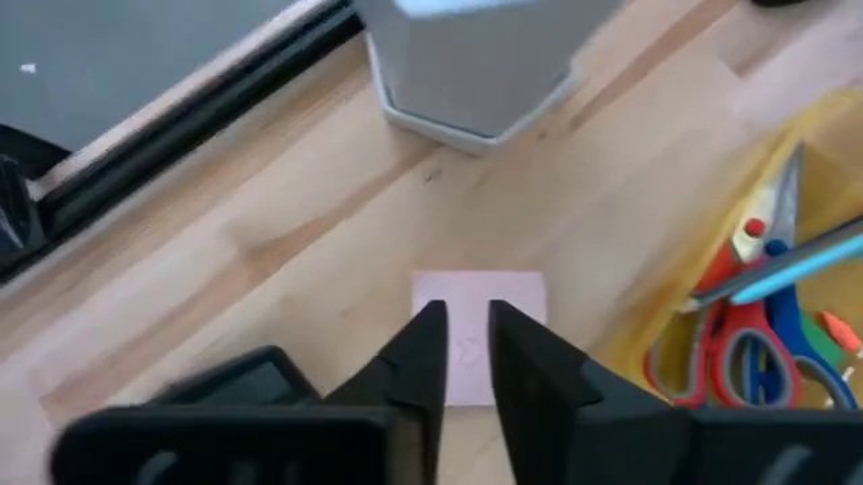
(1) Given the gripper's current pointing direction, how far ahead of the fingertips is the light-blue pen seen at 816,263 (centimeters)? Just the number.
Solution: 12.5
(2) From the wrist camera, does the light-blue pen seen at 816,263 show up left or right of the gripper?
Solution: right
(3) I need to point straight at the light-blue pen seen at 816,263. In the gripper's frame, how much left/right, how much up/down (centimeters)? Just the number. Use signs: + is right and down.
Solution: 20.0, 3.5
